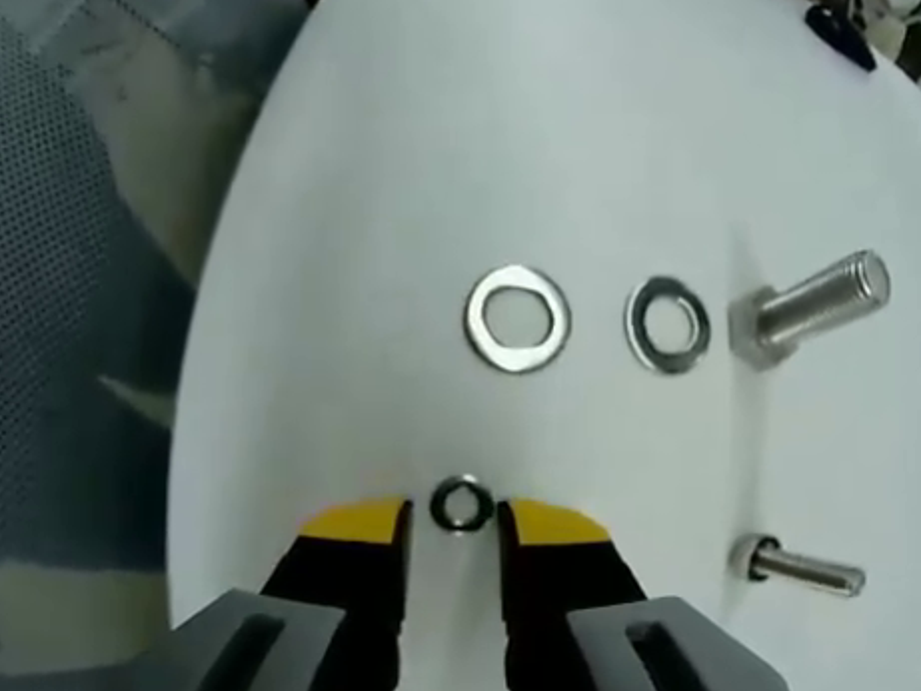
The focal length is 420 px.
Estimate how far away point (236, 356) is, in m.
0.134
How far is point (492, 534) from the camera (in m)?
0.117
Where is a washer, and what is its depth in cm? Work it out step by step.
Pixel: (510, 278)
Edge pixels: (479, 281), (554, 356)
Apparent size = sqrt((554 - 479)^2 + (356 - 281)^2) = 106 px
Real size: about 3.5 cm
Distance = focal length * real size / apparent size = 420 * 3.5 / 106 = 13.9 cm
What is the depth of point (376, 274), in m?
0.141
